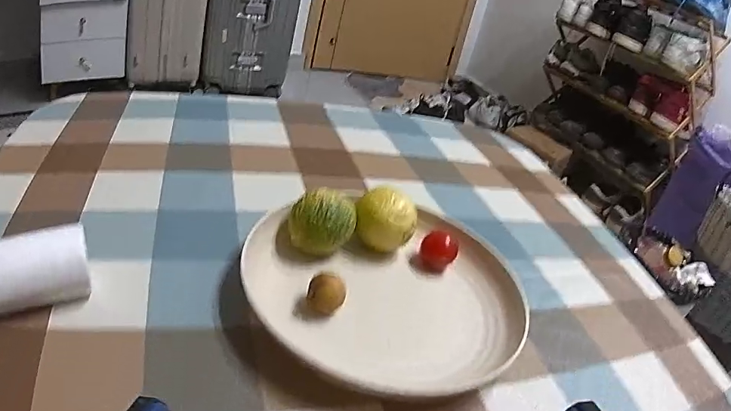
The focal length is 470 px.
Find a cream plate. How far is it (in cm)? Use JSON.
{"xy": [439, 353], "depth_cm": 29.6}
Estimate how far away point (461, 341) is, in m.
0.309
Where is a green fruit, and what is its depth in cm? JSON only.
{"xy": [323, 223], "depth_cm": 32.1}
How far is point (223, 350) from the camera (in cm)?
26.3
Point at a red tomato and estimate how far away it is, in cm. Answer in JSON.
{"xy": [439, 249], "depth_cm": 35.2}
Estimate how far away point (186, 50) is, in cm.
157.3
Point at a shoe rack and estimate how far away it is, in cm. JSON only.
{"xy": [635, 44], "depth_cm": 134.1}
